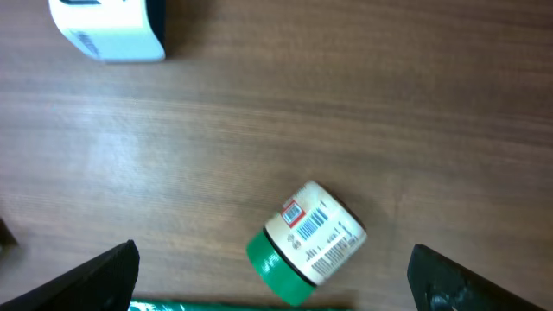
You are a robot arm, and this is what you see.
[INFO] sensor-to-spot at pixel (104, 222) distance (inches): 11
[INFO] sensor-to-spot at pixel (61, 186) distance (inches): 12
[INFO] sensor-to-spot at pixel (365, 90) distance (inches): 11
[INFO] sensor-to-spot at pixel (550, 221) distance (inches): 10
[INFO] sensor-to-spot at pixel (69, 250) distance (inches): 11
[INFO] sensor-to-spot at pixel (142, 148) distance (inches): 12
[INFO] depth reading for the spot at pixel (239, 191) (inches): 11
